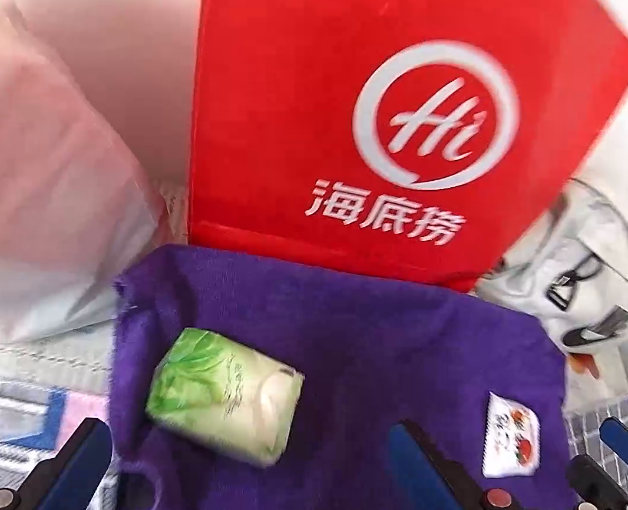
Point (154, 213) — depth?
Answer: Roughly 21 centimetres
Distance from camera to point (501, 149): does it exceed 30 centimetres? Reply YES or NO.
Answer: NO
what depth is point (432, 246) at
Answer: Roughly 23 centimetres
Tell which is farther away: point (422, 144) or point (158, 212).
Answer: Point (158, 212)
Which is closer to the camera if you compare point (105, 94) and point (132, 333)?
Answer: Point (132, 333)
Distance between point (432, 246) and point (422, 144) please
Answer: Roughly 8 centimetres
